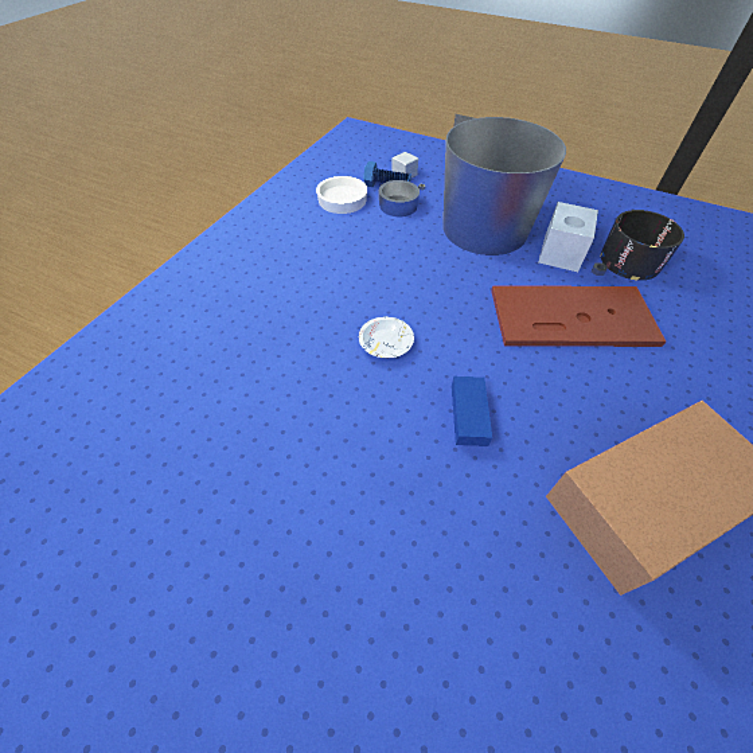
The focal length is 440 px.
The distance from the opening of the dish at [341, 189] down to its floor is 13 millimeters.
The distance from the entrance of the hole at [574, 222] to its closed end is 12 millimeters.
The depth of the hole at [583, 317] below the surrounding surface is 5 millimeters.
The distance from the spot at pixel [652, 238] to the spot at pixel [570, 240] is 135 millimeters.
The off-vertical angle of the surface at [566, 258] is 0 deg.
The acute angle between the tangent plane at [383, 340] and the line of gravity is 90 deg.
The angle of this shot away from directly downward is 37 deg.
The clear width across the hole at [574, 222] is 26 millimeters.
